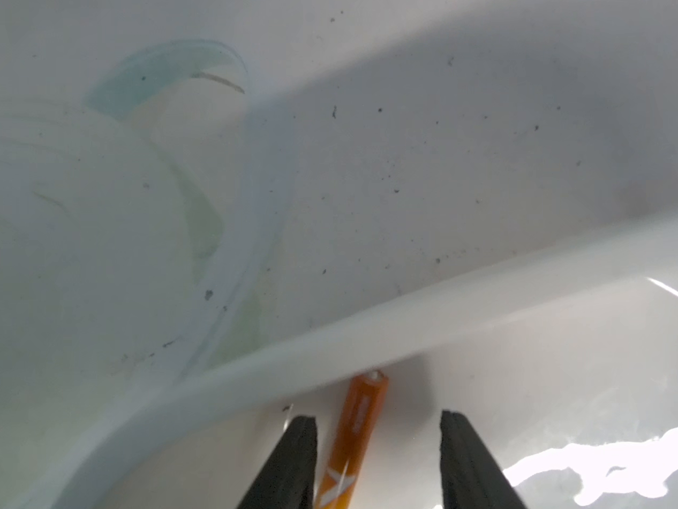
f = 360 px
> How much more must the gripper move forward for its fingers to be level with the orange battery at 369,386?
0.9 centimetres
